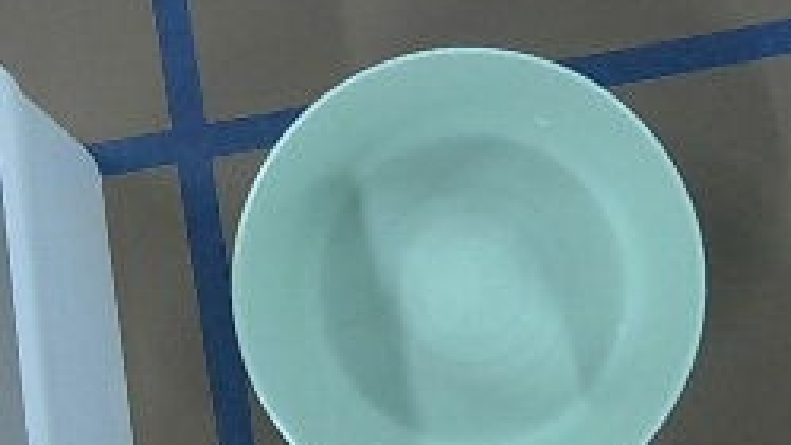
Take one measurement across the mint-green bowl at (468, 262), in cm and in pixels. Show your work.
Physical size: about 12.0 cm
Edge pixels: (233, 286), (703, 286)
Apparent size = 703 - 233 = 470 px
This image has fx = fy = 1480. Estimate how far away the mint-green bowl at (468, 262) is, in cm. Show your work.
Distance from the camera = focal length * physical size / apparent size = 1480 * 12.0 / 470 = 37.8 cm
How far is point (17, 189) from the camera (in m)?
0.32
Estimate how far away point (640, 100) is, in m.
0.42
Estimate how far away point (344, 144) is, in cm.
39.7
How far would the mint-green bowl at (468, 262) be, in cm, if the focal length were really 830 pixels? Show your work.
Distance from the camera = focal length * physical size / apparent size = 830 * 12.0 / 470 = 21.2 cm
